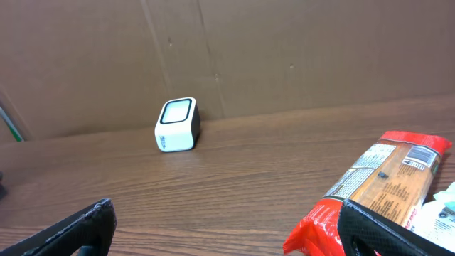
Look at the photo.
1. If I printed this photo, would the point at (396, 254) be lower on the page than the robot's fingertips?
Yes.
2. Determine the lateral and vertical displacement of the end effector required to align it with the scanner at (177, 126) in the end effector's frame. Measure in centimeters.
It's 11 centimeters to the left and 14 centimeters down.
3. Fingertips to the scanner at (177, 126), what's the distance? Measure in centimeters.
I'd put it at 44 centimeters.
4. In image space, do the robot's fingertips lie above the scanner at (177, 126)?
No.
